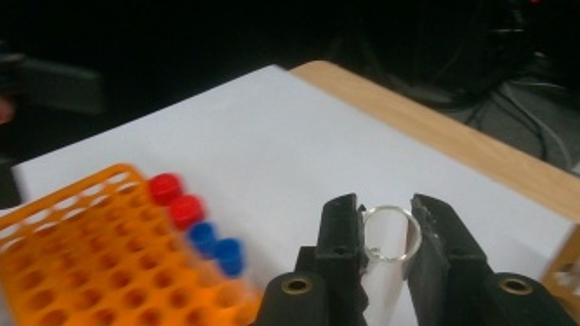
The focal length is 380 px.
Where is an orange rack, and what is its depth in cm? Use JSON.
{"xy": [108, 283], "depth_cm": 26.1}
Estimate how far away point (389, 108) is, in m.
0.545
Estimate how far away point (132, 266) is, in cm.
27.1
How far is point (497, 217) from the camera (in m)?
0.367
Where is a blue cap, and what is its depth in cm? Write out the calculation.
Location: (228, 247)
Endpoints: (226, 240), (231, 276)
Size in the image = sqrt((231 - 226)^2 + (276 - 240)^2) = 36 px
Real size: about 1.9 cm
Distance from the camera = focal length * real size / size in the image = 380 * 1.9 / 36 = 20.1 cm
